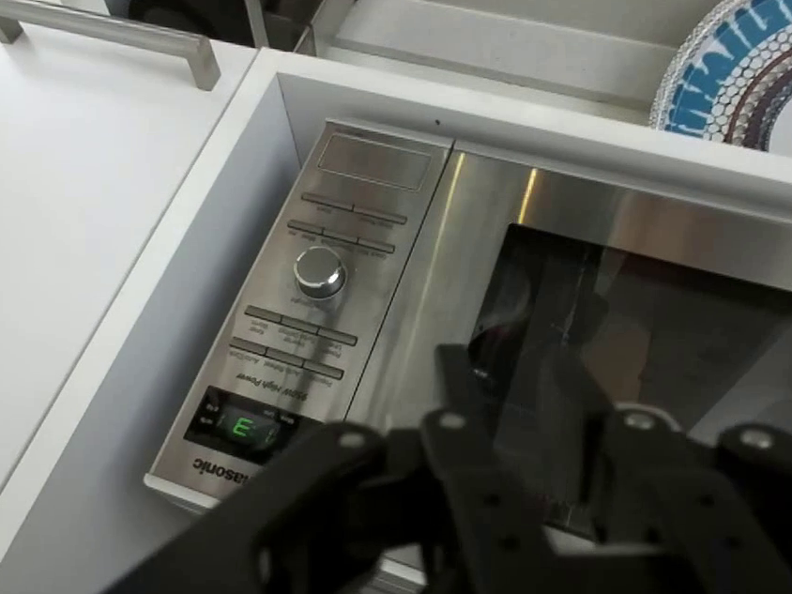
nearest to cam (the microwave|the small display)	The small display
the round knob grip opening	2.9 centimetres
